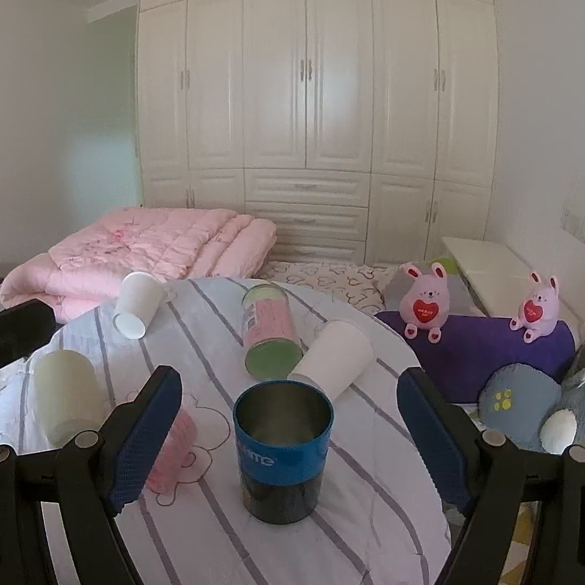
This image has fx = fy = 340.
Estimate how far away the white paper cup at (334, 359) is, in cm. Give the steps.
Actual size ≈ 6.0 cm
Endpoints: (312, 344), (357, 376)
Size in the image = √((357 − 312)² + (376 − 344)²) = 55 px
Depth = focal length × actual size / size in the image = 340 × 6.0 / 55 = 37.1 cm
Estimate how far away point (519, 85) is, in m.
1.22
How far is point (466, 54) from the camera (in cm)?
142.9
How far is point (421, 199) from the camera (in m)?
1.90
